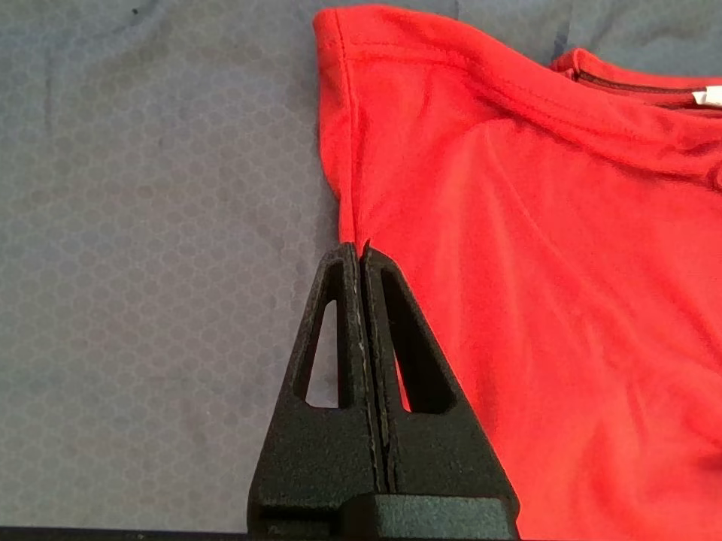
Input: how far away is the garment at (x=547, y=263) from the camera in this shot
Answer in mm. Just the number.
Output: 249
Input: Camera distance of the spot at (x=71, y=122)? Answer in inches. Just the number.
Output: 7.3
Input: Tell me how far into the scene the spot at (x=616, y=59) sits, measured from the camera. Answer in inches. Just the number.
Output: 11.1
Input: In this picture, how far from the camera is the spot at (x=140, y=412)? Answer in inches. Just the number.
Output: 7.7
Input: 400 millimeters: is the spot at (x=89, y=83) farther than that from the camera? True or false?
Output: false
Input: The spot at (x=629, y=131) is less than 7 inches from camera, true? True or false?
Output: false
